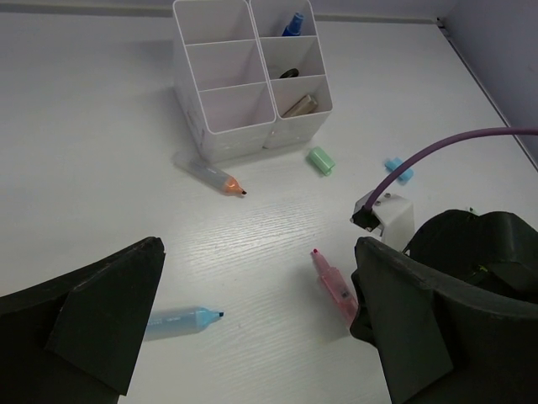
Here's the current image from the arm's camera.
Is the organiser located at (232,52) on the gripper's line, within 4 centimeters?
No
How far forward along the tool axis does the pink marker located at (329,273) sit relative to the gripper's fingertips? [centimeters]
12.0
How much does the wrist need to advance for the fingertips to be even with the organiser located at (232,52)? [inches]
13.1
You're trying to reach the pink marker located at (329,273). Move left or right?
right
